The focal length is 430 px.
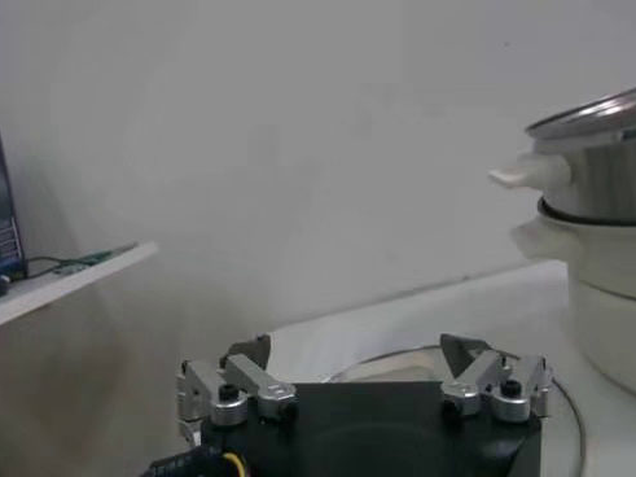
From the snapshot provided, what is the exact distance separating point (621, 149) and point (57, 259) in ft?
2.81

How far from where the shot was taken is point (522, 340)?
17.81 inches

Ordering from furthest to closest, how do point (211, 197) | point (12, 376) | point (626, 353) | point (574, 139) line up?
point (12, 376)
point (211, 197)
point (626, 353)
point (574, 139)

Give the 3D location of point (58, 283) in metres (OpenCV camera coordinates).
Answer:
(-0.282, 0.049, 0.471)

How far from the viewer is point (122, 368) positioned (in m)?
0.84

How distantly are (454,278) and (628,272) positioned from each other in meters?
0.40

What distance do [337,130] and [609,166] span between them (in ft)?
1.46

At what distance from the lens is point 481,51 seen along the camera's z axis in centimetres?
60.0

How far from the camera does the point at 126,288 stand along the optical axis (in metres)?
0.80

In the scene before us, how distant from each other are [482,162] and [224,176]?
414 mm

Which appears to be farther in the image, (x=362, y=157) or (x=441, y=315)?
(x=362, y=157)

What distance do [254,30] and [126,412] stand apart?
757mm

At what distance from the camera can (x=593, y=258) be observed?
12.15 inches

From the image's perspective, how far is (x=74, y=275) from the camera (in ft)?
1.62

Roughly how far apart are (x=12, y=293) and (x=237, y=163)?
14.09 inches

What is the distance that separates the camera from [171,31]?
26.95 inches

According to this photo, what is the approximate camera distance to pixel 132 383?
844 mm

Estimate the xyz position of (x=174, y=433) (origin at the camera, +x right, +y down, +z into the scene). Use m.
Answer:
(-0.285, 0.387, 0.848)

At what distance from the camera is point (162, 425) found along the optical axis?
0.85 m

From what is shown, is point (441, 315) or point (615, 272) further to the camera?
point (441, 315)

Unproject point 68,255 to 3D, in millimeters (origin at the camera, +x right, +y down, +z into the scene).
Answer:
(-471, 33, 815)

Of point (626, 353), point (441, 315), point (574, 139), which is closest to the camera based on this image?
point (574, 139)
